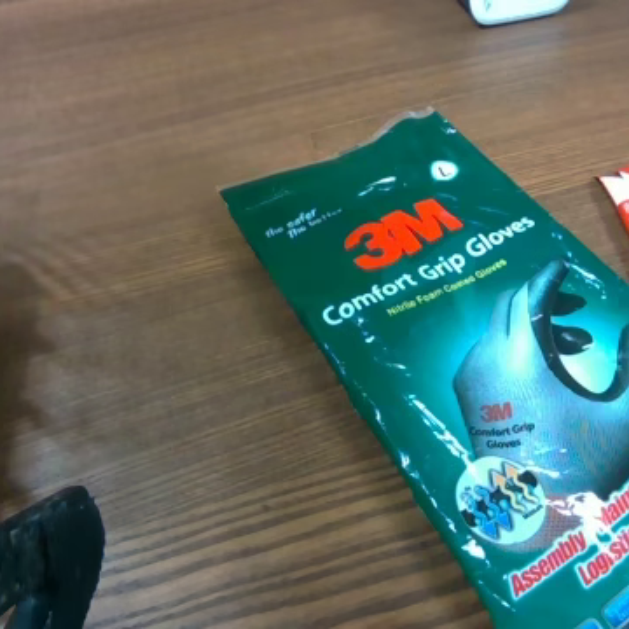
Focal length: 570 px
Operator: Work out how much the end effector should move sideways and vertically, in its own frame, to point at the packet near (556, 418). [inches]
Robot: 2.4 inches to the right; 2.3 inches down
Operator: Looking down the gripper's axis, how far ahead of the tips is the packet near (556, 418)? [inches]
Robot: roughly 4.2 inches
